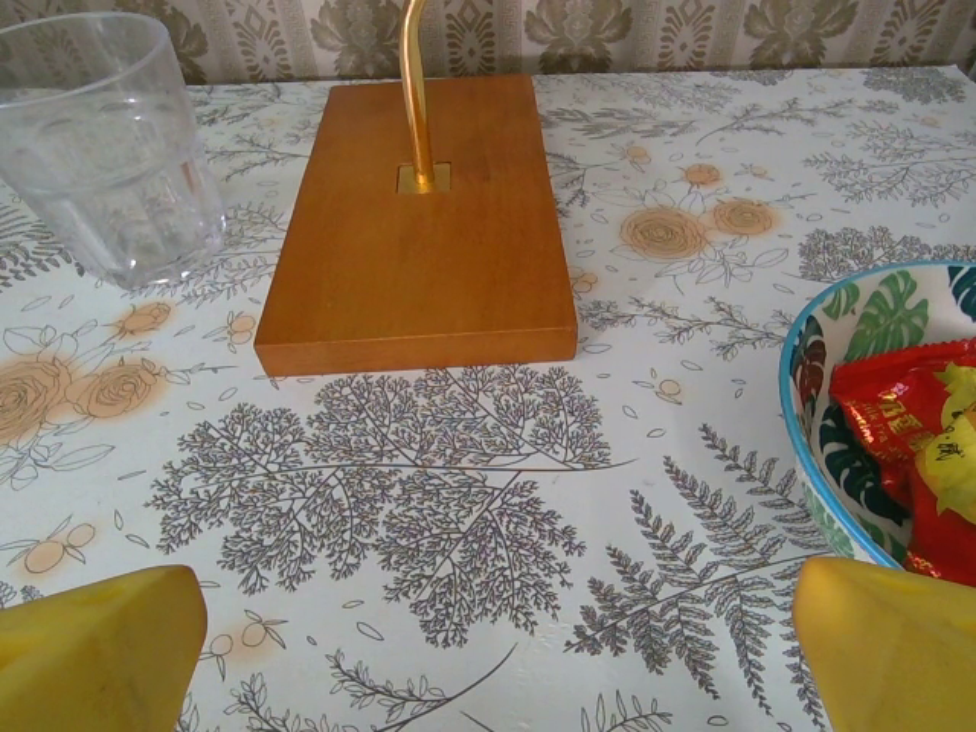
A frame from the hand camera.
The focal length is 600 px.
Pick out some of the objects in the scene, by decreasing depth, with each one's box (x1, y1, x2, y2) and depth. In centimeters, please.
1. wooden lamp base: [255, 76, 576, 377], 24.5 cm
2. clear glass cup: [0, 12, 224, 290], 21.6 cm
3. patterned bowl: [779, 262, 976, 567], 18.0 cm
4. red candy packet: [830, 340, 976, 586], 17.2 cm

